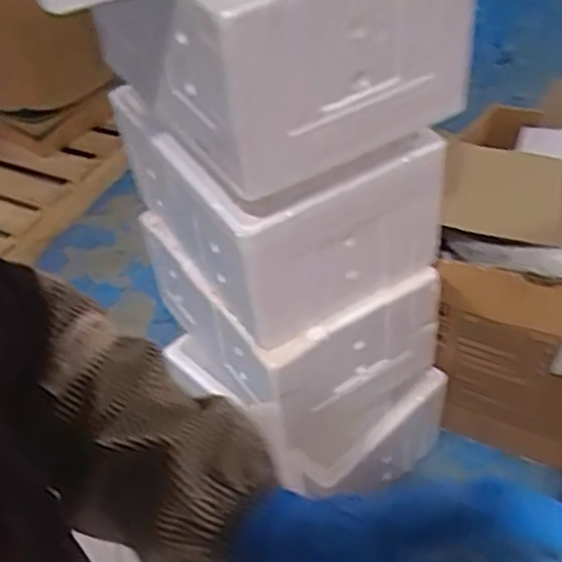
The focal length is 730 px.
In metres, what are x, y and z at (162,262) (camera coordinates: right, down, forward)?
(-0.241, -0.037, 1.490)

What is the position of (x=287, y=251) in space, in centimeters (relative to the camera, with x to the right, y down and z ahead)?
(0.9, -4.3, 107.7)

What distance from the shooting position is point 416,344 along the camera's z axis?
138.7 centimetres

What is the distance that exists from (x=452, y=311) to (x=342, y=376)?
268mm

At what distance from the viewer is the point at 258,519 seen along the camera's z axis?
35.6 centimetres

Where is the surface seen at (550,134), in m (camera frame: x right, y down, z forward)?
(0.630, -0.343, 1.716)

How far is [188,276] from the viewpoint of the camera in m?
1.37

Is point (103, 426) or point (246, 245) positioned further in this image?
point (246, 245)

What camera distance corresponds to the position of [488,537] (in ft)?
1.07

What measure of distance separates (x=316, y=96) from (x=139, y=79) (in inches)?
14.73

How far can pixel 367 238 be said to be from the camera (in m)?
1.16

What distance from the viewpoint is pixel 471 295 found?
4.520ft

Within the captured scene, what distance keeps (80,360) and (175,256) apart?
38.34 inches

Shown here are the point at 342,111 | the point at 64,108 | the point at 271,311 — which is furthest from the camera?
the point at 64,108

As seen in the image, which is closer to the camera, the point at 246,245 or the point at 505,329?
the point at 246,245

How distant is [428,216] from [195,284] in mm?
442

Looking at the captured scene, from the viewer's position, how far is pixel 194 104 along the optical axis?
97.0 cm

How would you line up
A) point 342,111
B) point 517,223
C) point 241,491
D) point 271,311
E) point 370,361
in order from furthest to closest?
point 517,223 > point 370,361 > point 271,311 > point 342,111 > point 241,491

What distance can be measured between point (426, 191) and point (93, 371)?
0.83 metres

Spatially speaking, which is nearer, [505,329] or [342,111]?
[342,111]

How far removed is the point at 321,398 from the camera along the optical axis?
4.317ft

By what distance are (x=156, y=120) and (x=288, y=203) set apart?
286 millimetres

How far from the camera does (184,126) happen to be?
3.428ft
